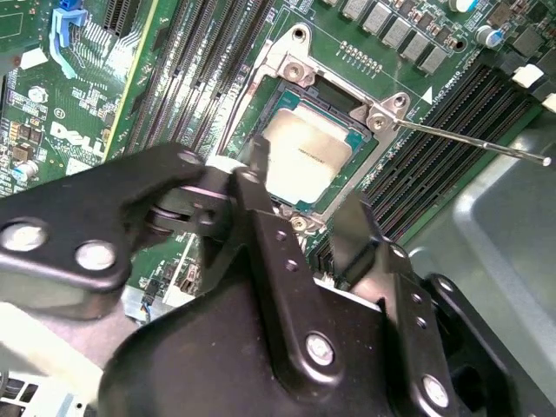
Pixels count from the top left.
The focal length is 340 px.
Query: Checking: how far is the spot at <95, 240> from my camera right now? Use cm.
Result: 6.4cm
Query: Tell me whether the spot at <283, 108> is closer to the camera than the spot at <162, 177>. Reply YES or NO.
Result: NO
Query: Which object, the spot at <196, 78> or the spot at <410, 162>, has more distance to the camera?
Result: the spot at <410, 162>
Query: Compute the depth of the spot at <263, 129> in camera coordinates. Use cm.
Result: 16.4cm
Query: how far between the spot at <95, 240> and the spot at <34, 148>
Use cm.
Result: 14.9cm
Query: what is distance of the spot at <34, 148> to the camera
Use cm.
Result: 17.6cm
